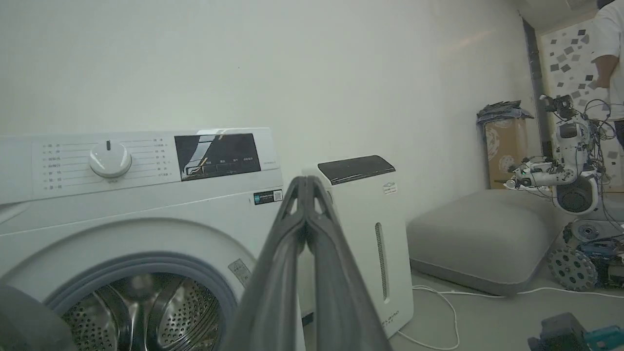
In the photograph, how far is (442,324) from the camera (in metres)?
0.955

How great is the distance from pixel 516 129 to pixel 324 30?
4.848 ft

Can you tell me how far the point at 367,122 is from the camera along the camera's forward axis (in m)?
1.235

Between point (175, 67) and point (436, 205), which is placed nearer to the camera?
point (175, 67)

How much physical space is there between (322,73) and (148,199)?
94.5 centimetres

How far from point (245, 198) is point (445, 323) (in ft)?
3.390

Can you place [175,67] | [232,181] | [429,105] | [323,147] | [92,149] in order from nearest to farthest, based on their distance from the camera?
[92,149]
[232,181]
[175,67]
[323,147]
[429,105]

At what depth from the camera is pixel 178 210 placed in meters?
0.410

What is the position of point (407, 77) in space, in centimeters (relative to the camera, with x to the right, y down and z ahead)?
(60.0, -55.8, 140.6)

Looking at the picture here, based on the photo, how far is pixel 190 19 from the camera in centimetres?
84.5

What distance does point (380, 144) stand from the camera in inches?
50.16

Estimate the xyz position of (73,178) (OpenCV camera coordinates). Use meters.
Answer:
(-0.351, 0.012, 0.340)

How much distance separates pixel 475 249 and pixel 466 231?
8.3 centimetres

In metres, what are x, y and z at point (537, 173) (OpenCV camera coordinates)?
(1.042, 0.015, 1.022)

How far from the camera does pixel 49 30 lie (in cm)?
62.8

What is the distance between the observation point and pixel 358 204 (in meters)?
0.827

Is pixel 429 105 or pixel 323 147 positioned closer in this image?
pixel 323 147

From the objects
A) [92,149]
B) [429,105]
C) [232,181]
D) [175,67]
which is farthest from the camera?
[429,105]

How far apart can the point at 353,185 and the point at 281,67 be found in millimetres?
601

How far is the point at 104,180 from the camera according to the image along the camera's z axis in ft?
1.185

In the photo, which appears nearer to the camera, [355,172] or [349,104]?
[355,172]

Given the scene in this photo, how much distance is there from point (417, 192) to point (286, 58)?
1.045 m

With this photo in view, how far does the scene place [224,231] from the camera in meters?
0.447
